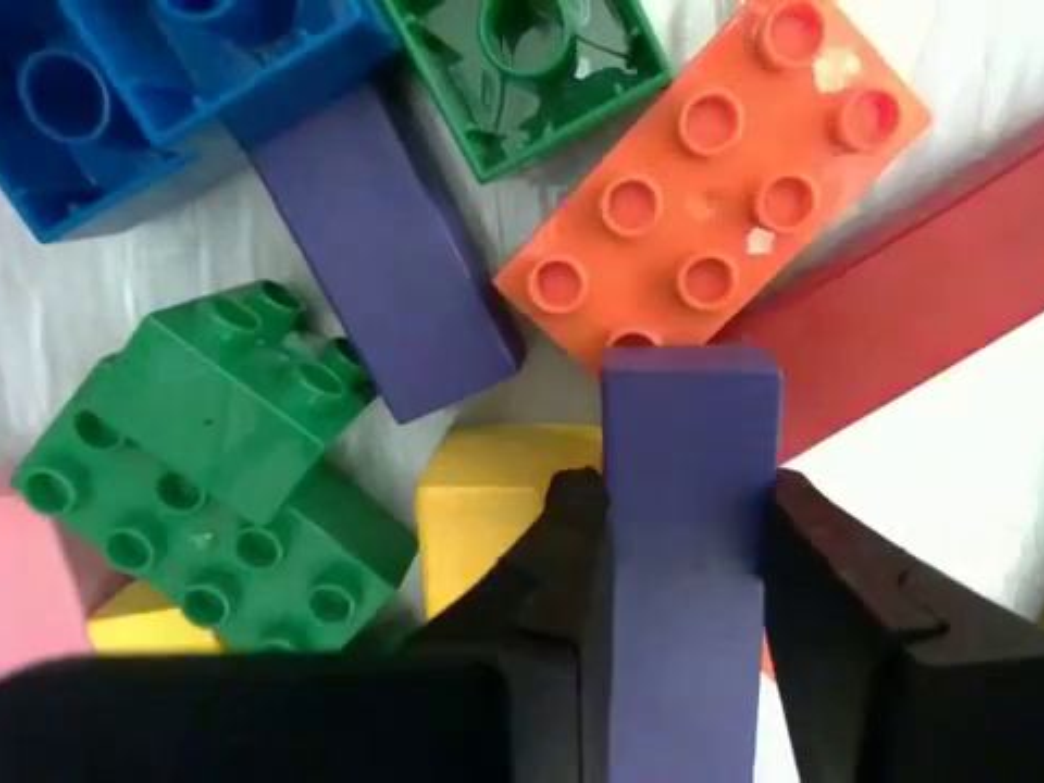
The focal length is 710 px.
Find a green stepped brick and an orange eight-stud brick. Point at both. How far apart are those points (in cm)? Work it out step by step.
Green stepped brick: at (214, 444), depth ≈ 10.4 cm
Orange eight-stud brick: at (716, 188), depth ≈ 10.3 cm
Gap across the image ≈ 8.3 cm
Depth gap = 10.4 − 10.3 = 0.1 cm
Distance = √(gap across the image² + depth gap²) = √(8.3² + 0.1²) = 8.3 cm
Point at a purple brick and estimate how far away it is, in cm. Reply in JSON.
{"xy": [684, 547], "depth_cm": 9.9}
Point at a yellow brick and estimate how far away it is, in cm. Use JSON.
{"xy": [483, 499], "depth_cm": 10.7}
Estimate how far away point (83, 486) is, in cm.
11.8
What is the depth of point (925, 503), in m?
0.14
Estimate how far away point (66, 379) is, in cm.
13.4
